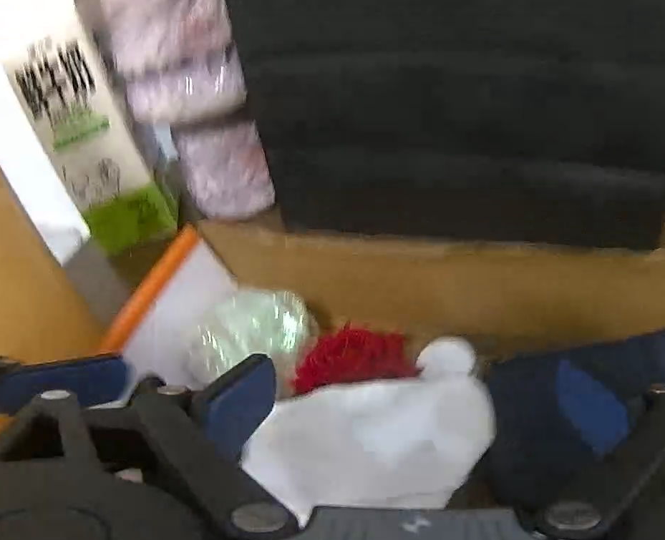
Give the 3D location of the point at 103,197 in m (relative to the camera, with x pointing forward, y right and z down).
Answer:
(0.392, -0.182, -0.053)

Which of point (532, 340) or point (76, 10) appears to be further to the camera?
point (76, 10)

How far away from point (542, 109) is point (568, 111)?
13mm

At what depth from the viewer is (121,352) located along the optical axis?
243 mm

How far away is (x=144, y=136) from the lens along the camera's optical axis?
39.2cm

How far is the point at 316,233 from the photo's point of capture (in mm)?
380

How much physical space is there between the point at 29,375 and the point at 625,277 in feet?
0.76

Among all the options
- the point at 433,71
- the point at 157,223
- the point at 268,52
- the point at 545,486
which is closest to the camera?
the point at 545,486

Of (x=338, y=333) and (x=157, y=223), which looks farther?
(x=157, y=223)

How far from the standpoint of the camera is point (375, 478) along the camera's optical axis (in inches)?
7.52

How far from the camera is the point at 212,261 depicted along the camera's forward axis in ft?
0.96

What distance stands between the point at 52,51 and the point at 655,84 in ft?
1.22

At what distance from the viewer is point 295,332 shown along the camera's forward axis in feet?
0.84

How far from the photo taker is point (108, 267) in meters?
0.41

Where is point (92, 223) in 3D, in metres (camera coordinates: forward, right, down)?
(0.403, -0.196, -0.034)

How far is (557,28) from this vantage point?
0.689ft

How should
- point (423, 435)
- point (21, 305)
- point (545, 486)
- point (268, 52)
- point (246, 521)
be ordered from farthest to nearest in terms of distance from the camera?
point (268, 52)
point (21, 305)
point (423, 435)
point (545, 486)
point (246, 521)

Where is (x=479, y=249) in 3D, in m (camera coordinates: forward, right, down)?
(0.230, 0.065, -0.009)

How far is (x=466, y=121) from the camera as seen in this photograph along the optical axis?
10.57 inches

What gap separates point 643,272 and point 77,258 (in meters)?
0.42

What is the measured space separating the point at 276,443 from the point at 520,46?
212 mm

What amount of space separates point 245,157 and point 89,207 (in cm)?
13.7

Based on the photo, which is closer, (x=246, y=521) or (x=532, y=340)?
(x=246, y=521)
